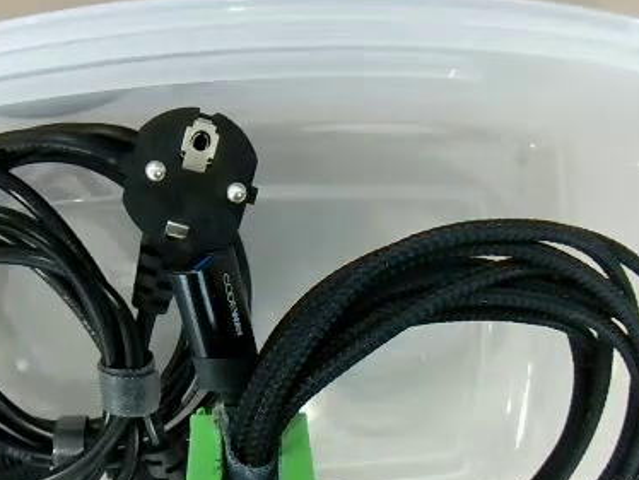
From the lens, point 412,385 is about 23.3 centimeters away.
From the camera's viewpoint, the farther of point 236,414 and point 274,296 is point 274,296.
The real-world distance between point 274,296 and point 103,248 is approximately 6.3 centimeters.
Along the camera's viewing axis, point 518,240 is 13.7 centimeters out.
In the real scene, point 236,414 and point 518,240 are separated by 7.4 centimeters, point to point.
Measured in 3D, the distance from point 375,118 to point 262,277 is 6.8 centimeters.
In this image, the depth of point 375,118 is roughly 20.2 centimeters.
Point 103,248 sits 20.9 centimeters from the camera.
